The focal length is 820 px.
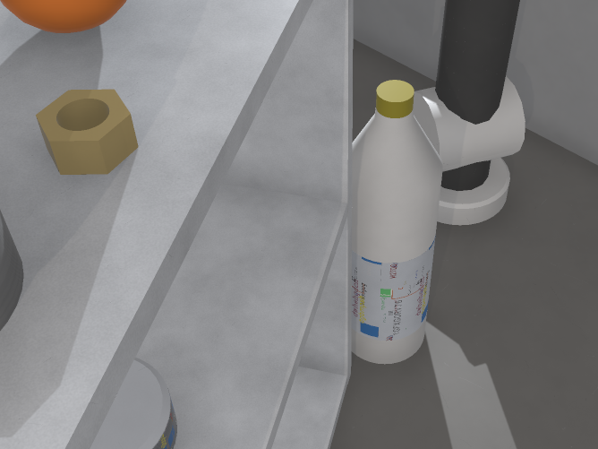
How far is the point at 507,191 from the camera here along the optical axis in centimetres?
97.8

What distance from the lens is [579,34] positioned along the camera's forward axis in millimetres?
957

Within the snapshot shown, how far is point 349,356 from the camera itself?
2.632ft

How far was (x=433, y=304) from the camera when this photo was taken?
892 millimetres

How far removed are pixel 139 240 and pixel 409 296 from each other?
1.664 ft

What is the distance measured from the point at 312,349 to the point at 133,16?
46.6 centimetres

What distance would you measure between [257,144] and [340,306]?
18.9 cm

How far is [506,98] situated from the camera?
90.3 cm

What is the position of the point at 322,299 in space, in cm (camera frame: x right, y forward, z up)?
(2.1, 73.9, -6.8)

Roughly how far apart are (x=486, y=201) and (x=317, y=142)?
40.4 centimetres

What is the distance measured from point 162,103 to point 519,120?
0.636 m

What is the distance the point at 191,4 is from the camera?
1.327ft

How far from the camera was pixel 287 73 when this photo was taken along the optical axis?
57.1 cm

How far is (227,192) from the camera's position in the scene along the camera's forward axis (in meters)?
0.659

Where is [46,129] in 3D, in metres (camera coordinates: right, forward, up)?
(-0.095, 0.311, 0.036)

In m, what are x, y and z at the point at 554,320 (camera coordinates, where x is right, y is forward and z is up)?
(0.274, 0.869, -0.103)

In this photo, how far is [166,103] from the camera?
1.143 feet

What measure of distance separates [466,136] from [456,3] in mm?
155
